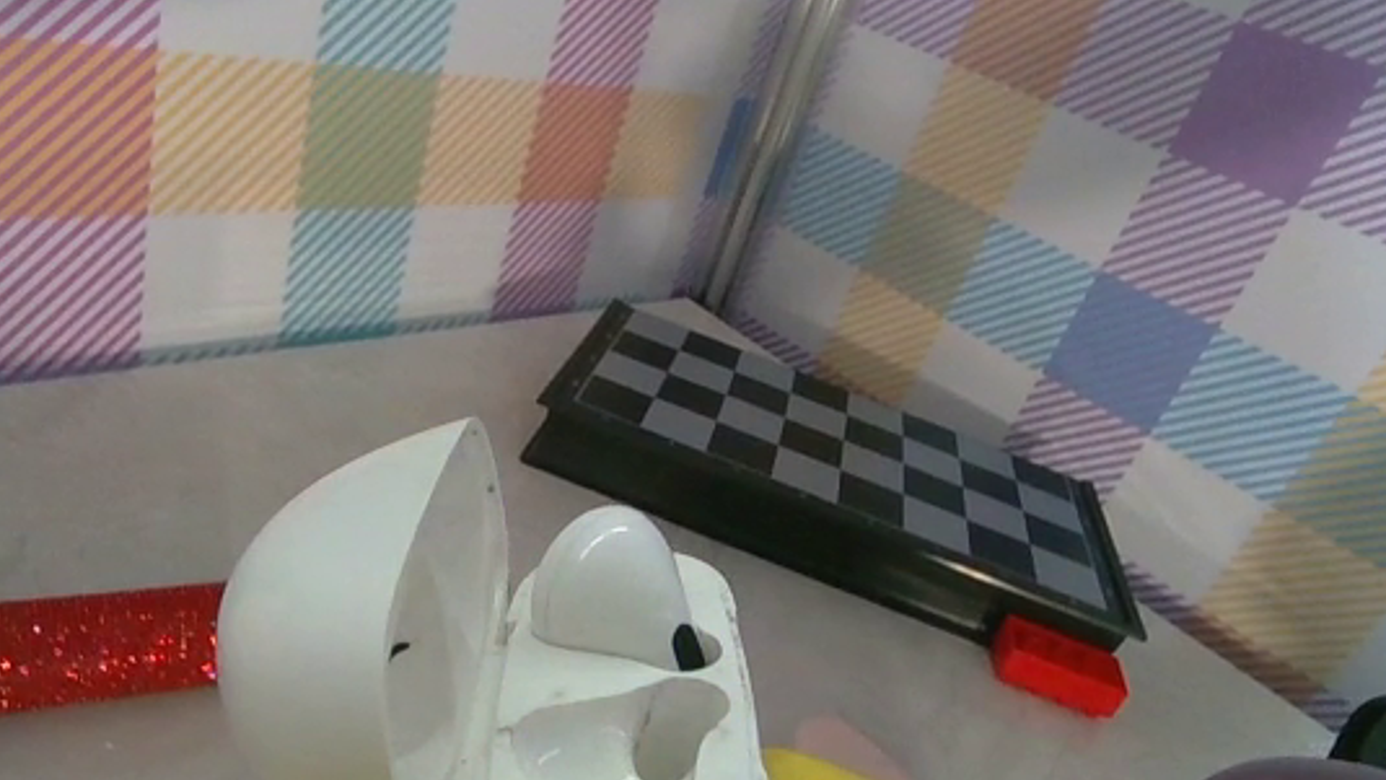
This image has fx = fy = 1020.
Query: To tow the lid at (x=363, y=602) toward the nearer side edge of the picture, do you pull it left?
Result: Yes
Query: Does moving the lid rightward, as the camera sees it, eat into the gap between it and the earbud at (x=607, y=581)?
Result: Yes
